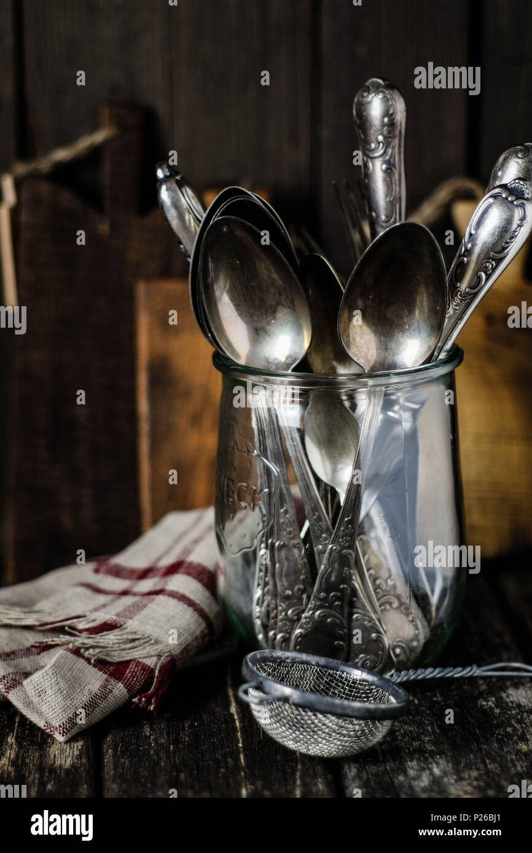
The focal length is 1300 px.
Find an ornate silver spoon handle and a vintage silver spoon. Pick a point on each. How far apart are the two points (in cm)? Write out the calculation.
Ornate silver spoon handle: pixel (341, 579), depth: about 59.0 cm
Vintage silver spoon: pixel (413, 329), depth: about 58.6 cm
Difference across the image: about 11.7 cm
Depth difference = 59.0 - 58.6 = 0.4 cm
Total distance = sqrt(difference across the image^2 + depth difference^2) = sqrt(11.7^2 + 0.4^2) = 11.7 cm
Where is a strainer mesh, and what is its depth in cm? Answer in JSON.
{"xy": [317, 723], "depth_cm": 55.3}
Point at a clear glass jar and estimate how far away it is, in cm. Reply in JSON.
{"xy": [326, 501], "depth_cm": 60.6}
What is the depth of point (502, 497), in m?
0.784
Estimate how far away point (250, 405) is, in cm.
60.3
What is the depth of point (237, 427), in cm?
61.9
